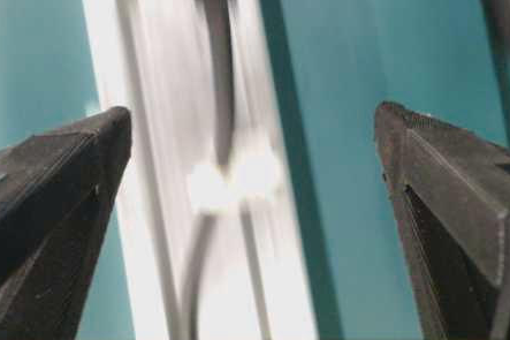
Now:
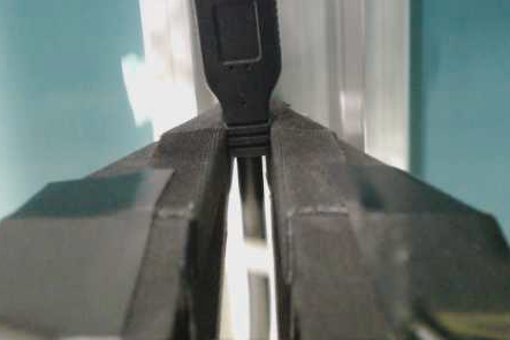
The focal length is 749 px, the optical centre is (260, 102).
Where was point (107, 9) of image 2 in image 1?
[75, 69]
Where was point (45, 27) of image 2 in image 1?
[33, 86]
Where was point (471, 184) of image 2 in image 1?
[349, 170]
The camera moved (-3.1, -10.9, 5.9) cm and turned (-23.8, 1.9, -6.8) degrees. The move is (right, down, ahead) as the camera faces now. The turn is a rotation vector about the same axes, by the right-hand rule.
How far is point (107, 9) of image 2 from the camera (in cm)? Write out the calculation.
Match in image 1: (75, 69)
Lens distortion: small
With the camera's turn undone = (75, 69) rotated by (23.8, -1.9, 6.8) degrees = (50, -298)
Shift in y = -298 − 9 = -307 px
Pixels from centre = -298 − 102 = -400 px
Depth = (focal length × move down − pixels from centre × move ahead) / shift = (749 × (-10.9) − (-400) × 5.9) / (-307) = (-8164.1 − (-2360)) / (-307) = -5804.1 / (-307) = 18.9 cm
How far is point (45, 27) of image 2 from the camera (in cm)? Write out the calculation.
Match in image 1: (33, 86)
Lens distortion: small
With the camera's turn undone = (33, 86) rotated by (23.8, -1.9, 6.8) degrees = (2, -283)
Shift in y = -283 − 27 = -310 px
Pixels from centre = -283 − 102 = -385 px
Depth = (focal length × move down − pixels from centre × move ahead) / shift = (749 × (-10.9) − (-385) × 5.9) / (-310) = (-8164.1 − (-2271.5)) / (-310) = -5892.6 / (-310) = 19.0 cm
